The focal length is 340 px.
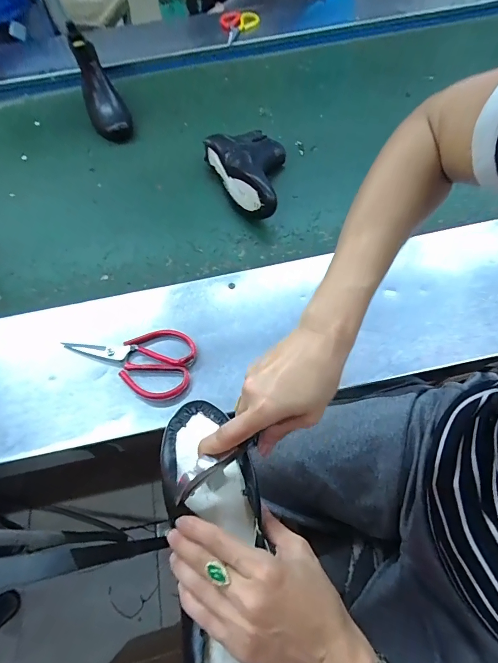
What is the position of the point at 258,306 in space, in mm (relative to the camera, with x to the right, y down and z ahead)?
(14, -39, 541)

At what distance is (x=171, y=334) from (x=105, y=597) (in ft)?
3.202

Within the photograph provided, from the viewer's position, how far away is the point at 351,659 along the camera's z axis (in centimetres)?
23.0

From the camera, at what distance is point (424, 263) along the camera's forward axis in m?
0.561

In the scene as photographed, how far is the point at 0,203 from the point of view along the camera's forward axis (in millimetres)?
728

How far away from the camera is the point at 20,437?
0.462 m

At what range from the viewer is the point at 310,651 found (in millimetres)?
234

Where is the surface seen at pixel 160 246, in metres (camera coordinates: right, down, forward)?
(-0.168, -0.160, 0.652)

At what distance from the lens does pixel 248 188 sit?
609mm

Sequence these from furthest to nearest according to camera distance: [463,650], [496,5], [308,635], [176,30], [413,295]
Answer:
[176,30], [496,5], [413,295], [463,650], [308,635]

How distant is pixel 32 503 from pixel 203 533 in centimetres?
121.3

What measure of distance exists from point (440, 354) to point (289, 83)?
3.179ft

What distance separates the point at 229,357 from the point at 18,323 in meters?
0.338

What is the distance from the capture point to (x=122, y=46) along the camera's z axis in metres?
1.370

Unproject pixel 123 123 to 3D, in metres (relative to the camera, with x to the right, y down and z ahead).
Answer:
(-0.284, -0.472, 0.781)

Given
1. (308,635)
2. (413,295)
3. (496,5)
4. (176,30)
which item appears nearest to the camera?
(308,635)

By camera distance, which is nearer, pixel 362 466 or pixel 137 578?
pixel 362 466

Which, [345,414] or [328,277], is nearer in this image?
[328,277]

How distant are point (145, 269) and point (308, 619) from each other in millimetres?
546

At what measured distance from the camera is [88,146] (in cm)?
78.5

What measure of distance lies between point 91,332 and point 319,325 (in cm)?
38.4

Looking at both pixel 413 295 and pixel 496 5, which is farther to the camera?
pixel 496 5

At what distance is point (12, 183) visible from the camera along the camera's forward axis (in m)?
0.757
